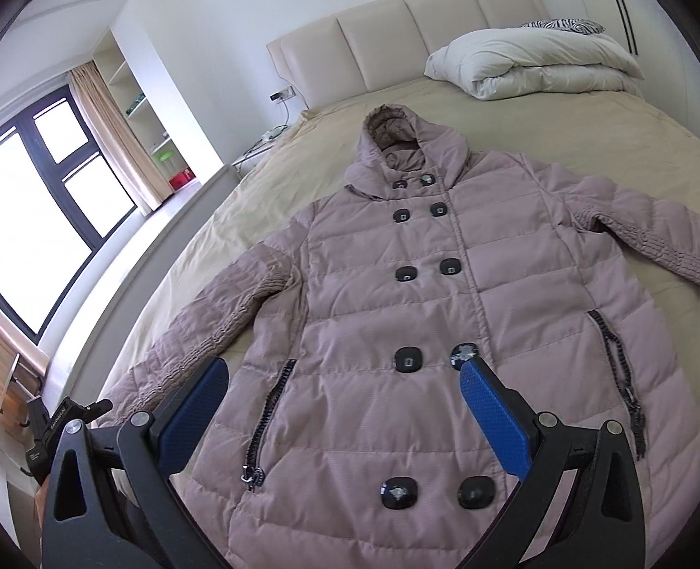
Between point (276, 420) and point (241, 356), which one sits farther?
point (241, 356)

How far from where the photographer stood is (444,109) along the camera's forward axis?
733 millimetres

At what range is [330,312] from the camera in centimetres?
29.8

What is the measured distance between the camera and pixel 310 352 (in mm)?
276

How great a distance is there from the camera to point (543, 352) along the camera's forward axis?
18.3 cm

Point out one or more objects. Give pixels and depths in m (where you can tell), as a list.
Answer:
- beige bed (579, 138)
- padded headboard (398, 38)
- window (50, 206)
- mauve hooded puffer coat (443, 315): 0.246 m
- white folded duvet (534, 65)

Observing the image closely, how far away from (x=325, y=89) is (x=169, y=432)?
187.5 centimetres

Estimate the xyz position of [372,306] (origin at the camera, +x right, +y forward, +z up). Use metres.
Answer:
(0.023, 0.282, -0.021)

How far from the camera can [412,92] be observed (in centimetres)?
108.4

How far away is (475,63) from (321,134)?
2.103ft

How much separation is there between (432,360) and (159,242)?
58.14 inches

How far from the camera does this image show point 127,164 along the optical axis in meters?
1.539

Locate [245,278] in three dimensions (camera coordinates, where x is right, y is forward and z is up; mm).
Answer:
(-157, 405, 9)

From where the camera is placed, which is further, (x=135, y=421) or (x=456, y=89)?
(x=456, y=89)

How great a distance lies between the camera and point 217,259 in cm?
52.4

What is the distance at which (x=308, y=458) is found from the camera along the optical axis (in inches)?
7.93

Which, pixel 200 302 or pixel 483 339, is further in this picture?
pixel 200 302

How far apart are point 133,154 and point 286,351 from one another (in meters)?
2.322
